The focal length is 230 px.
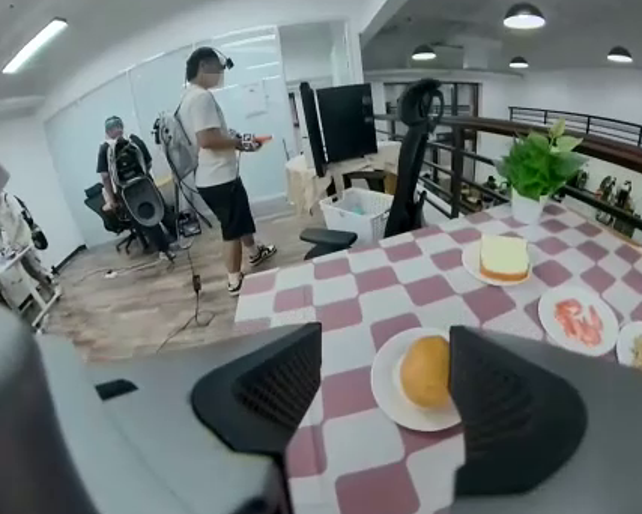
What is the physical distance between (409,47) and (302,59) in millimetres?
3528

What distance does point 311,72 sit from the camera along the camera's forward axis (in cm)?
270.4

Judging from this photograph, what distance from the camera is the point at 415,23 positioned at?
3.36 meters

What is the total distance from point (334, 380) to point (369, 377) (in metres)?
0.05

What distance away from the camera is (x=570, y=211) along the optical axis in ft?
1.41

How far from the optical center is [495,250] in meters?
0.39

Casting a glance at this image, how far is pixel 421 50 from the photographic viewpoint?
326.7 centimetres

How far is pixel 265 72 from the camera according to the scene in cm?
245.3

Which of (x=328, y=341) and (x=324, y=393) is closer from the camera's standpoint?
(x=324, y=393)

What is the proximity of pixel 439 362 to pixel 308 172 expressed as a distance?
1.33 meters

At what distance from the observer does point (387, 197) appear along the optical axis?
105.5 cm

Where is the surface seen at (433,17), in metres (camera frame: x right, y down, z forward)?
(2.228, -5.447, 2.967)

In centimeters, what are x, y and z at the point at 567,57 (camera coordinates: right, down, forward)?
(558.2, -463.4, 195.8)

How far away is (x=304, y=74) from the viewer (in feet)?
8.89

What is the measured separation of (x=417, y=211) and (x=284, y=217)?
2.14 meters

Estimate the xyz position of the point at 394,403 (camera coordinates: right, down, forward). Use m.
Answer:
(0.085, 0.195, 0.268)

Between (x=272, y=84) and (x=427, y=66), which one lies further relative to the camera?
(x=427, y=66)

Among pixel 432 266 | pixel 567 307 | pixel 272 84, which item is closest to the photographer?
pixel 567 307

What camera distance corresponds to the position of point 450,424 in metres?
0.23

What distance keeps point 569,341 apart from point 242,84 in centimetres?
362.0

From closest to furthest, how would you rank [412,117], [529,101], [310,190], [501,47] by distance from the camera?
[412,117], [310,190], [501,47], [529,101]

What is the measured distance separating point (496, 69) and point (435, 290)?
7344 mm

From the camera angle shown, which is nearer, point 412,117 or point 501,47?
point 412,117
